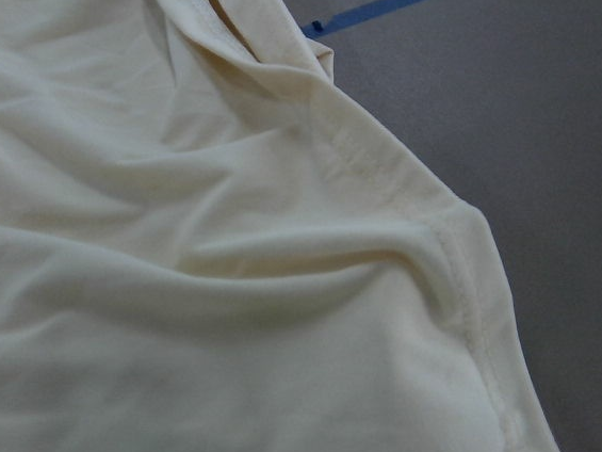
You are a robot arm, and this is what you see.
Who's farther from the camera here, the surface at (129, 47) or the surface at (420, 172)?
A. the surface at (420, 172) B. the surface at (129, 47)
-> B. the surface at (129, 47)
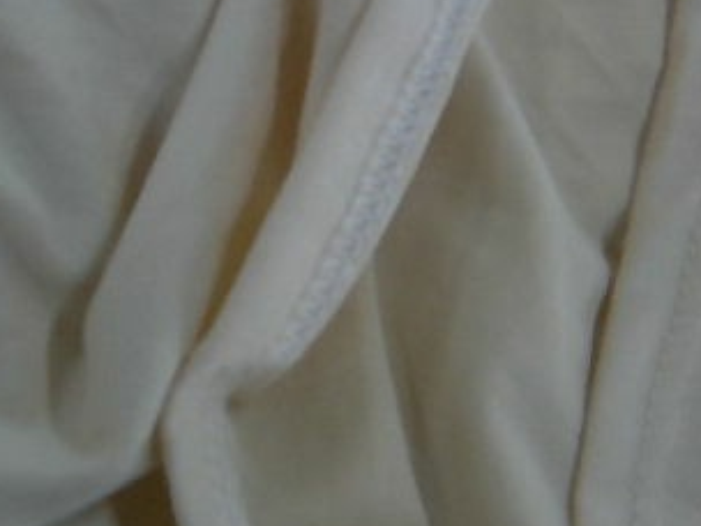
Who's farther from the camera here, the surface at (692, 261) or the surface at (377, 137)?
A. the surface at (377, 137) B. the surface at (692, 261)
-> B. the surface at (692, 261)
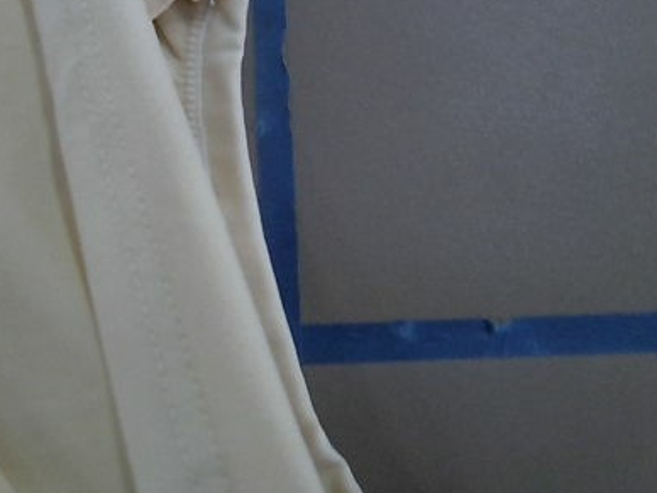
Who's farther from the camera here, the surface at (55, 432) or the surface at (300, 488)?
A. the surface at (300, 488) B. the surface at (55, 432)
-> B. the surface at (55, 432)
